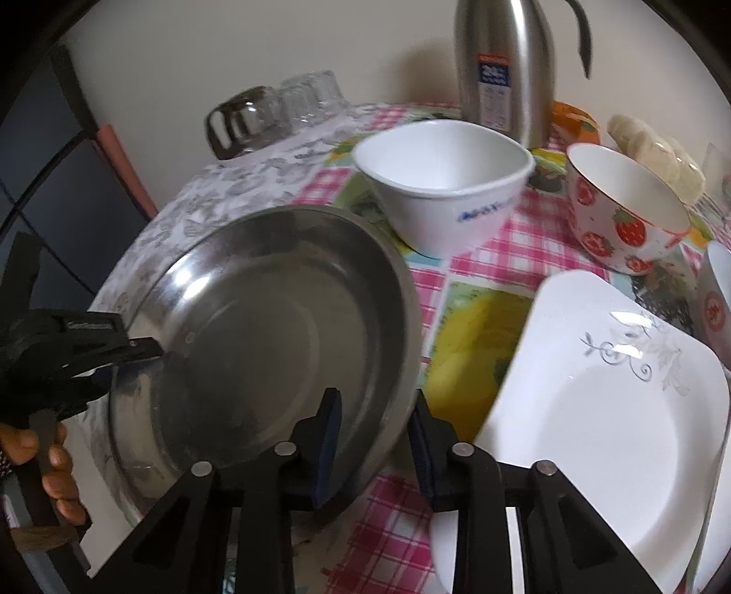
depth to the surface at (338,267) (cm) = 18
viewer distance to the surface at (413,486) (cm) = 11
the surface at (269,222)–the surface at (525,414) distance (cm) = 21
depth to the surface at (173,292) (cm) = 20
measured depth of the surface at (214,341) (cm) = 19
depth reading for the surface at (269,222) (cm) = 19
